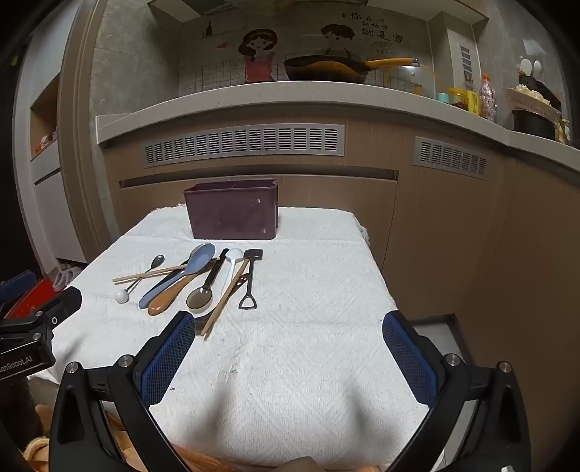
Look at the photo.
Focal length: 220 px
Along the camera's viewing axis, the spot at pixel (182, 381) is 17.6 cm out.
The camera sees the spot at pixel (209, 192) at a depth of 39.2 cm.
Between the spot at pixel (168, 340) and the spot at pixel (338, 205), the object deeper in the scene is the spot at pixel (338, 205).
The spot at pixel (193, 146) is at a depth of 52.7 cm.
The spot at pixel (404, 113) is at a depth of 43.3 cm.
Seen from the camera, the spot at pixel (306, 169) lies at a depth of 54.5 cm.
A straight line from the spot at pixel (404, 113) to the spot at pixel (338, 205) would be 31.1 cm long.
